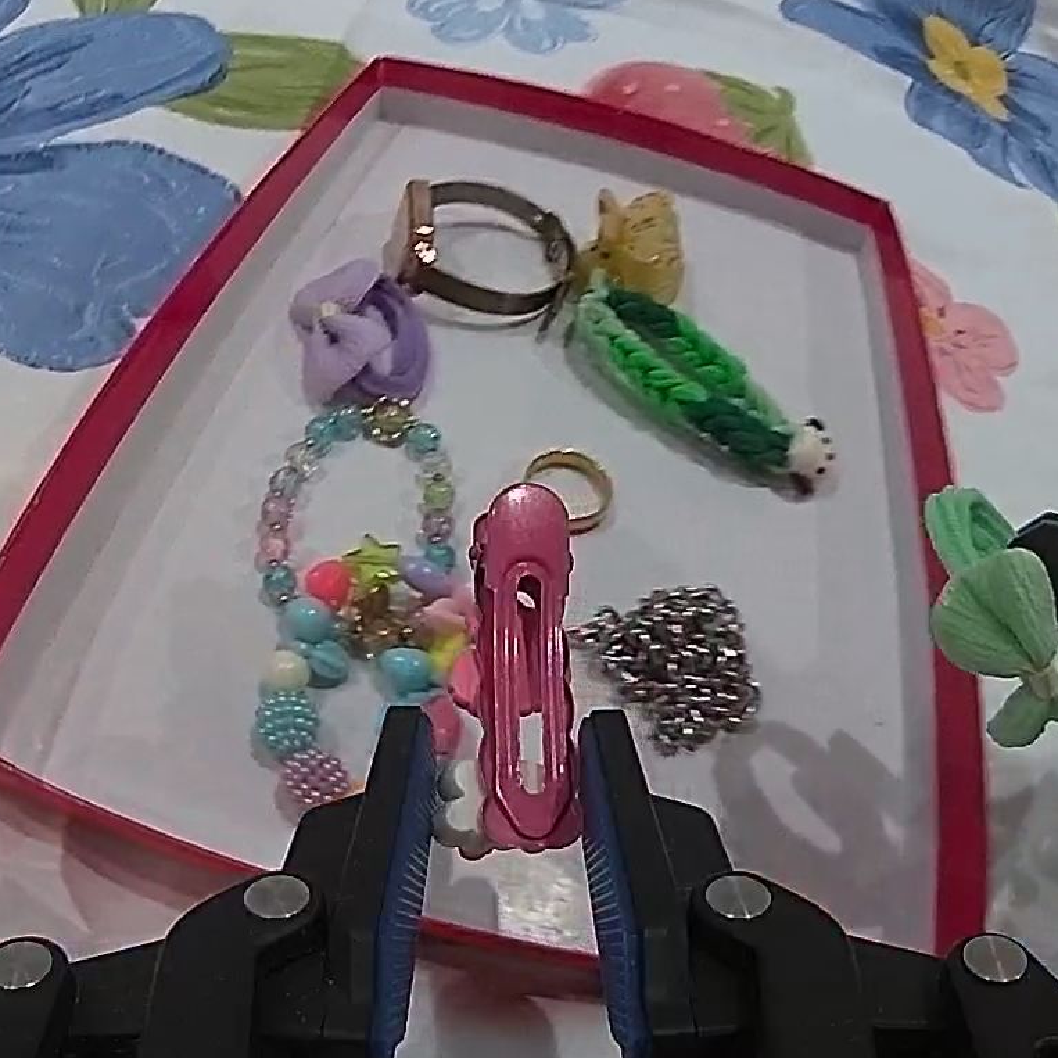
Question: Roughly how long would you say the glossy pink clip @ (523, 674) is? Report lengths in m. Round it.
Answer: about 0.06 m

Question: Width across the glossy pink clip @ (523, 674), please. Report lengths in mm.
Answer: about 14 mm

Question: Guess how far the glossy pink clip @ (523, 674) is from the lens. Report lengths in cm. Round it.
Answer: about 13 cm

